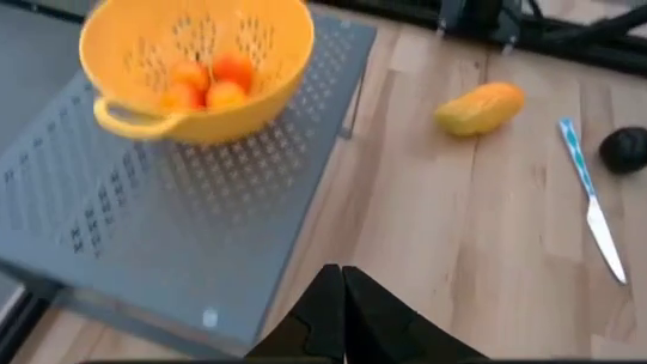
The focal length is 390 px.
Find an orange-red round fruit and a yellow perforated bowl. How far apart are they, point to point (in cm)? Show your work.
Orange-red round fruit: at (233, 65), depth: about 28.9 cm
Yellow perforated bowl: at (142, 35), depth: about 29.0 cm
Difference in the image plane: about 7.3 cm
Depth difference = 29.0 - 28.9 = 0.1 cm
Total distance = sqrt(difference in the image plane^2 + depth difference^2) = sqrt(7.3^2 + 0.1^2) = 7.3 cm
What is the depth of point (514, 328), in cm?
38.5
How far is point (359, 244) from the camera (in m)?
0.43
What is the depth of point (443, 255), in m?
0.42
